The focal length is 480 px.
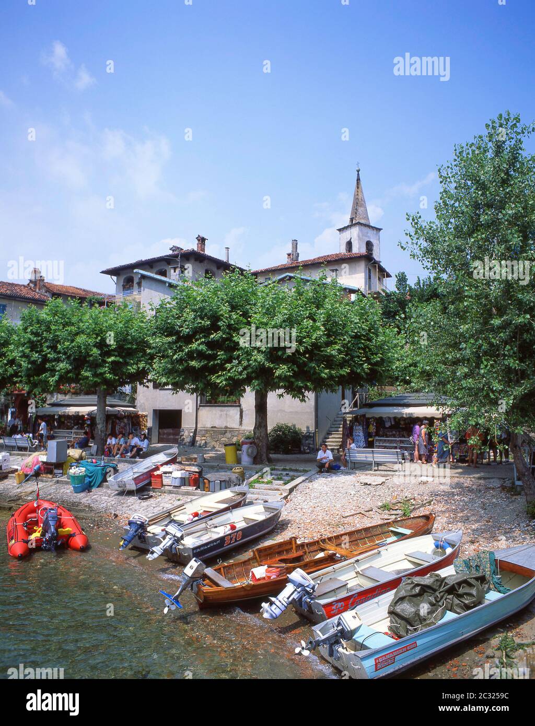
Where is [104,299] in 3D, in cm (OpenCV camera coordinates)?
(-1154, -453, 3403)

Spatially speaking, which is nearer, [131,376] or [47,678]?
[47,678]

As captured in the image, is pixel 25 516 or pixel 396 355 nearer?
pixel 25 516

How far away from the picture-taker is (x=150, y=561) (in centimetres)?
1321

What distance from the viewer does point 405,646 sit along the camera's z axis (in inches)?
285

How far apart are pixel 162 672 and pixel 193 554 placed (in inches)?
163

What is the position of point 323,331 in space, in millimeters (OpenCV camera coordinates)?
(2142, -1197, 18531)

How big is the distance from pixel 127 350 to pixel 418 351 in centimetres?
1515

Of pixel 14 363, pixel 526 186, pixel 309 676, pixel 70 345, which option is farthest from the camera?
pixel 14 363

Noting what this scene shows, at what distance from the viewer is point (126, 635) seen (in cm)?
913

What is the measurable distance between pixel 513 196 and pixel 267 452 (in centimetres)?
1375

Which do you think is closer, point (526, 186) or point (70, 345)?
point (526, 186)

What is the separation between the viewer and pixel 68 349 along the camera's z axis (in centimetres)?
2277

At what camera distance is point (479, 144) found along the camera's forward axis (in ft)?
41.8

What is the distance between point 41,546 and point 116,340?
11.5 meters

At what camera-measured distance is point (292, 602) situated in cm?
920

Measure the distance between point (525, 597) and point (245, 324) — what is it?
13690 millimetres

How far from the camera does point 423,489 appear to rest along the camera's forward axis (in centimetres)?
1634

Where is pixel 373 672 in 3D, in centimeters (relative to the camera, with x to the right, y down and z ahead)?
(154, 451, 700)

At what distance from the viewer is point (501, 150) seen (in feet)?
41.2

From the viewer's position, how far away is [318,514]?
15.2 meters

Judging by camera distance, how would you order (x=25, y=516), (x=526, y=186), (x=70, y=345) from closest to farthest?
(x=526, y=186)
(x=25, y=516)
(x=70, y=345)

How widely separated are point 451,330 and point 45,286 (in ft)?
138
